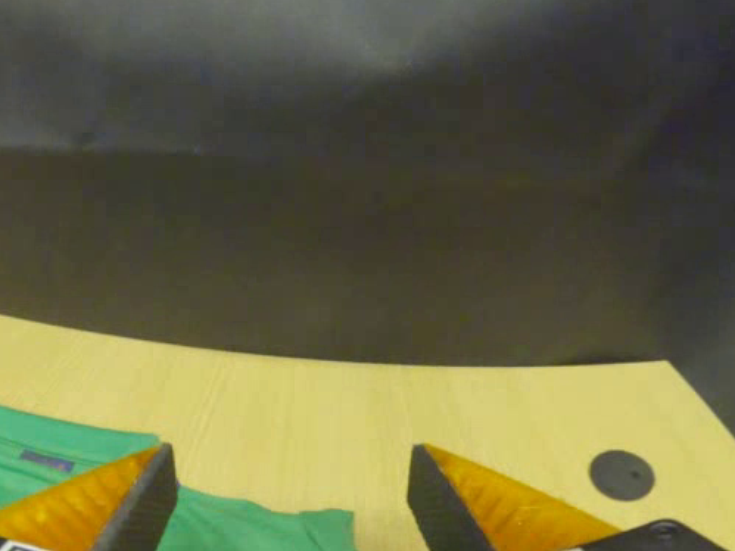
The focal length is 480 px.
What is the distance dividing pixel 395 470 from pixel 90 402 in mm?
207

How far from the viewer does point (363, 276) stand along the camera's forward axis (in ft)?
1.01

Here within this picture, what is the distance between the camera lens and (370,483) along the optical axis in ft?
0.83

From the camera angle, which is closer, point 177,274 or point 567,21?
point 567,21

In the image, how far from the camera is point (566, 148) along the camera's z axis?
260 millimetres

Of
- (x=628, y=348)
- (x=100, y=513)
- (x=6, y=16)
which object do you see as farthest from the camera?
(x=628, y=348)

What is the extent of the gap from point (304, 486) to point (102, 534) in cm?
18.2

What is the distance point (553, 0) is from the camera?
210 millimetres

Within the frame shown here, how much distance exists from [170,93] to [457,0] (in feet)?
0.56

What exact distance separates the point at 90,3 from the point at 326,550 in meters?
0.38

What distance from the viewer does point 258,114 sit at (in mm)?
243

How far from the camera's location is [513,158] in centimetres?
26.3

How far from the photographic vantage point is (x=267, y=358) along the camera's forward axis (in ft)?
1.15

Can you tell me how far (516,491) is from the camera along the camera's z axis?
0.11 m

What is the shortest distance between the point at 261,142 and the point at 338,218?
6.9cm

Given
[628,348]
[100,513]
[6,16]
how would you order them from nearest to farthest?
[100,513] → [6,16] → [628,348]

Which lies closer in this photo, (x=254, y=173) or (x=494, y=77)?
(x=494, y=77)

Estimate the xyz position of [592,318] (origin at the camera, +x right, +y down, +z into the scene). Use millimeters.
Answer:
(176, 40, 340)

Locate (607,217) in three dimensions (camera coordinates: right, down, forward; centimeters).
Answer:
(16.2, -4.1, 28.6)

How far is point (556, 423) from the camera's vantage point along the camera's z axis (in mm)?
314

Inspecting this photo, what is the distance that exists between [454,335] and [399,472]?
122 mm

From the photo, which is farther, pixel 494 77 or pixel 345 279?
pixel 345 279

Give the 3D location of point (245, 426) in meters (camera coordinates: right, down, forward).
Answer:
(-0.075, 0.111, 0.284)
